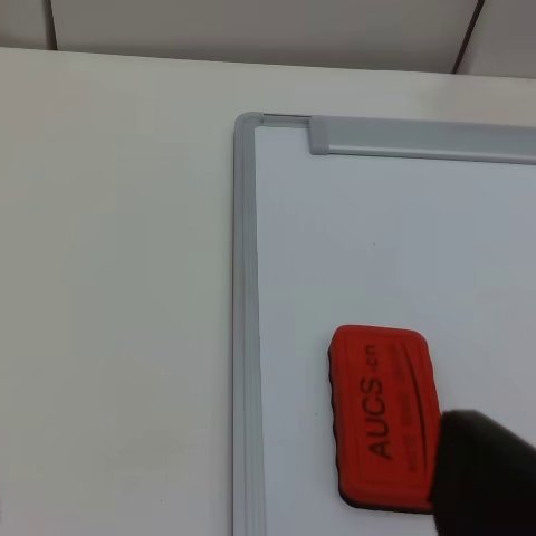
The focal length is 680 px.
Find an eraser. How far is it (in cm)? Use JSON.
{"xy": [383, 415], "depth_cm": 38.5}
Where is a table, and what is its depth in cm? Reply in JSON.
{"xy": [54, 247], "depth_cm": 48.8}
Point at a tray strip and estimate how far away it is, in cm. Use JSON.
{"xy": [422, 137], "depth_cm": 57.3}
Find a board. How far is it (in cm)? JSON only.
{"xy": [355, 247], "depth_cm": 49.6}
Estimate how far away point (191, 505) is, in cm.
36.9
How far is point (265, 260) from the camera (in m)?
0.485
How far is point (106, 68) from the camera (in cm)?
63.7
